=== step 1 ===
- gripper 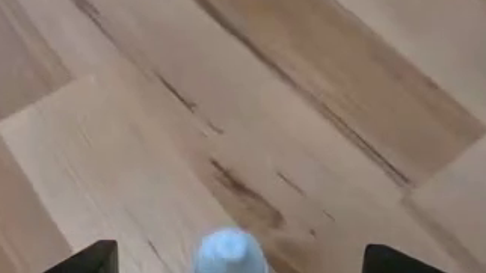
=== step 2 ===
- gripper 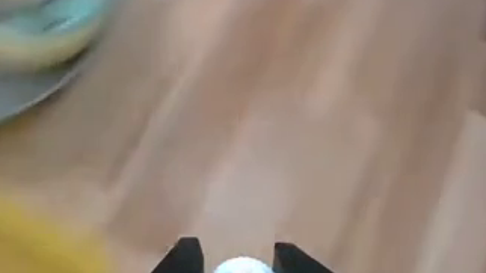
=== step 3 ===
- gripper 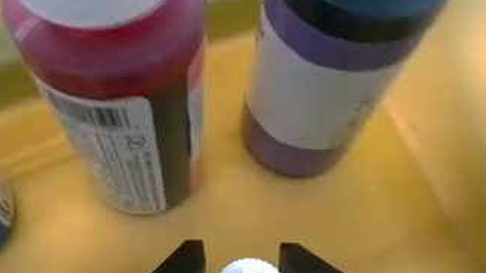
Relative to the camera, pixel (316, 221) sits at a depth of 14.6 centimetres.
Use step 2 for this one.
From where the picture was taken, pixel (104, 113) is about 25.0 centimetres away.
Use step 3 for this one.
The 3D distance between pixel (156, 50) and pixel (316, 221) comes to 8.7 centimetres.
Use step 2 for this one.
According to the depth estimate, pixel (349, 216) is 28.1 centimetres from the camera.
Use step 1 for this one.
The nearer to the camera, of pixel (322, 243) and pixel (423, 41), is pixel (322, 243).
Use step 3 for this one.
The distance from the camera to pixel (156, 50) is 7.7 centimetres.
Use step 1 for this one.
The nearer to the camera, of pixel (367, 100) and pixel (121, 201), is pixel (121, 201).
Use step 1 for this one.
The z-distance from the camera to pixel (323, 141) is 16.3 centimetres.
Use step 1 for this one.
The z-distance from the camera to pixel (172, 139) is 16.1 centimetres.
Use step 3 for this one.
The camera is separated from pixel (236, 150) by 15.5 centimetres.
